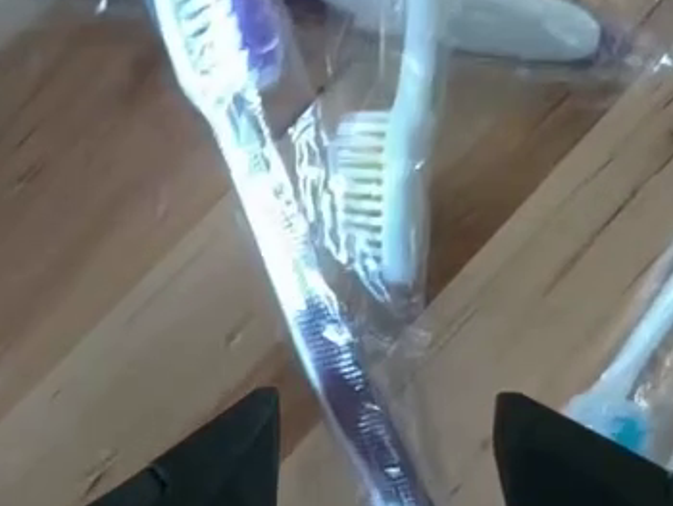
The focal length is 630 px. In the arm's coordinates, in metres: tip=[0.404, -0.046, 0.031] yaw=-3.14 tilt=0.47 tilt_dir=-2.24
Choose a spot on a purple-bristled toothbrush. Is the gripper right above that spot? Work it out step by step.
Purple-bristled toothbrush: at (218, 12)
Where the gripper would land: (384, 423)
Offset right in the image ≈ -0.030 m
Offset up in the image ≈ 0.064 m
Image right, in the arm's axes = (cos(yaw), sin(yaw)) = (cos(-3.14), sin(-3.14)) = (-1.000, -0.002)
Image up, in the arm's axes = (-sin(yaw), cos(yaw)) = (0.002, -1.000)
Move = offset right × image right + offset up × image up = -0.030 × (-1.000, -0.002) + 0.064 × (0.002, -1.000) = (0.030, -0.064) m
Target = tip + move = (0.404, -0.046) + (0.030, -0.064) = (0.434, -0.110) m
Distance to move = √(0.030² + (-0.064)²) = 0.071 m
Lined up (within 0.02 m)? 0.071 ≥ 0.02, so no
